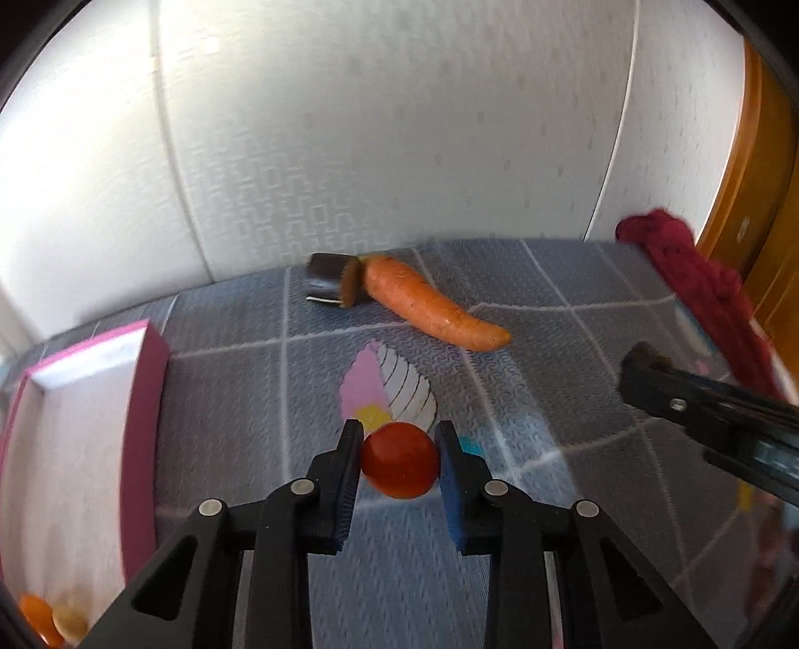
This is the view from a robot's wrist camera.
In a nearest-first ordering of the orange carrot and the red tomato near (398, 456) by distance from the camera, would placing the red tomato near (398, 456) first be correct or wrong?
Correct

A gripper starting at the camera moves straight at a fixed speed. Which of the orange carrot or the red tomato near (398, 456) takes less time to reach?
The red tomato

